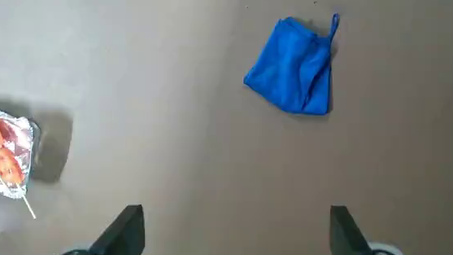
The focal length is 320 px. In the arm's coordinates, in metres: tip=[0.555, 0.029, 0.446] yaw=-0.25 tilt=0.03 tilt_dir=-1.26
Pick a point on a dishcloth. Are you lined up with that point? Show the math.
Dishcloth: pixel (291, 68)
Going straight down, the gripper lands at: (248, 93)
Gap right in the picture ≈ 0.079 m
Gap up in the picture ≈ 0.048 m
Picture right, in the arm's axes = (cos(yaw), sin(yaw)) = (cos(-0.25), sin(-0.25)) = (0.969, -0.247)
Picture up, in the arm's axes = (-sin(yaw), cos(yaw)) = (0.247, 0.969)
Move = gap right × picture right + gap up × picture up = 0.079 × (0.969, -0.247) + 0.048 × (0.247, 0.969) = (0.088, 0.027) m
Goal = tip + move = (0.555, 0.029) + (0.088, 0.027) = (0.643, 0.056) m
Length of the move = √(0.088² + 0.027²) = 0.092 m
Lined up (within 0.02 m)? 0.092 ≥ 0.02, so no
